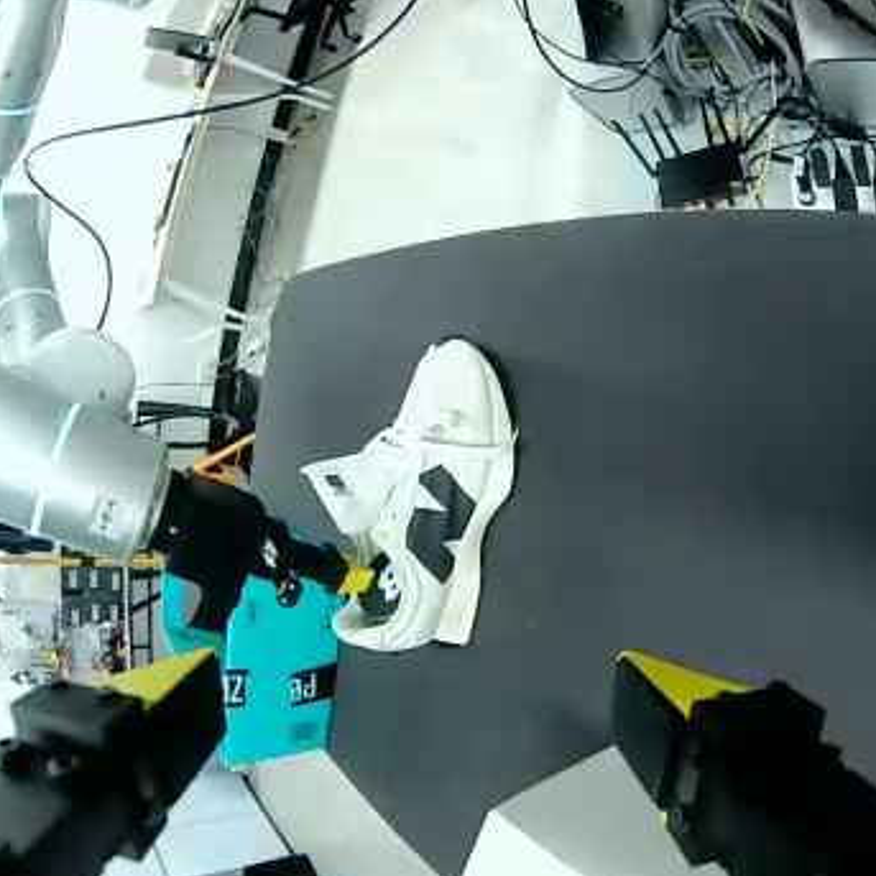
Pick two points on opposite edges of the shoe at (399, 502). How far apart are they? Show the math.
Real size ≈ 15.6 cm
Endpoints: (332, 516), (512, 481)
Size in pixels = √((512 - 332)² + (516 - 481)²) = 183 px
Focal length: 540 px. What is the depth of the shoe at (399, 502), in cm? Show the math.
Distance from the camera = focal length × real size / size in pixels = 540 × 15.6 / 183 = 46.0 cm
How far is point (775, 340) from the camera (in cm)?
28.3
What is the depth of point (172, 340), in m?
3.05
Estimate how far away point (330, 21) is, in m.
2.60
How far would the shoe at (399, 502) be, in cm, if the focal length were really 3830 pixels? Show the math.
Distance from the camera = focal length × real size / size in pixels = 3830 × 15.6 / 183 = 326.5 cm
